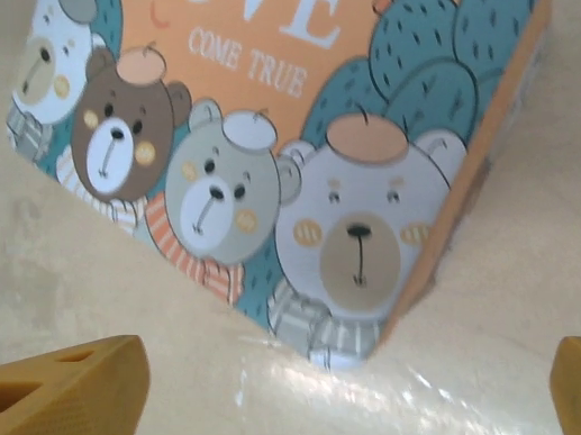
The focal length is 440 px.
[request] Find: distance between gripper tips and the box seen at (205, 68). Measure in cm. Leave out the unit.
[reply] 9.5
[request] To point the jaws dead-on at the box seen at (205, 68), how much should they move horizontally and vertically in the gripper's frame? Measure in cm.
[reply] 4.5 left, then 4.7 up
